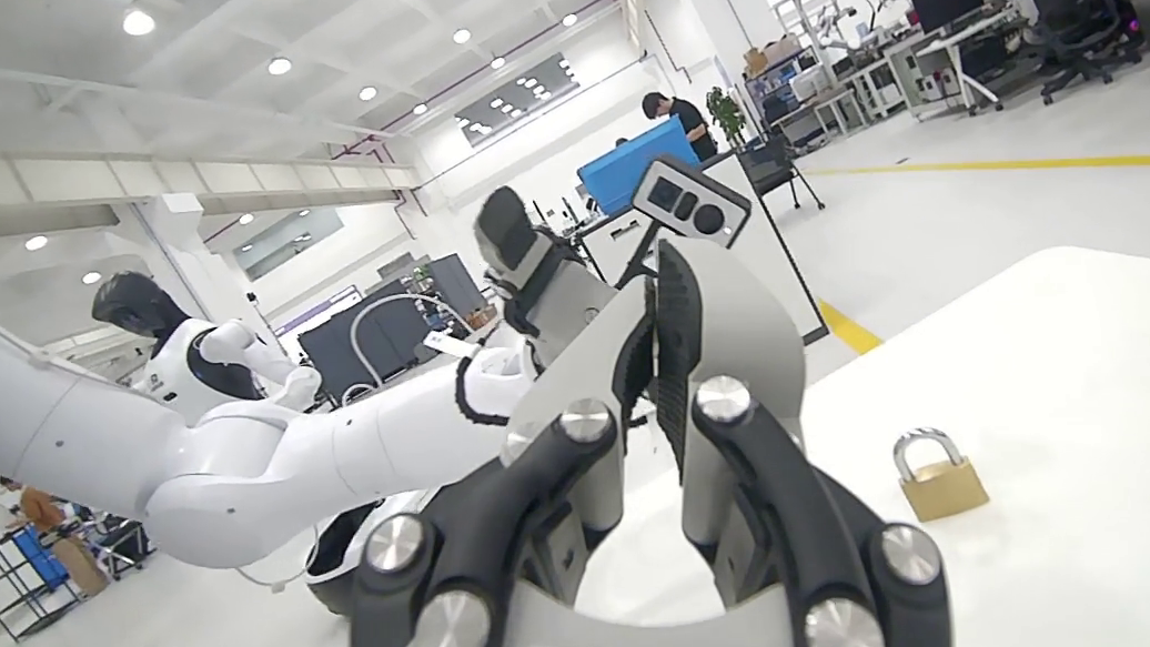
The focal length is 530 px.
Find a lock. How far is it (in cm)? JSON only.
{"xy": [941, 473], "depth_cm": 32.0}
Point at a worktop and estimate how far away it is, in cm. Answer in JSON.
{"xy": [1135, 438], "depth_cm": 29.1}
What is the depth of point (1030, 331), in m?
0.431
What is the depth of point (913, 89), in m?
5.316
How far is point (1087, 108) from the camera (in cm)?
295.6
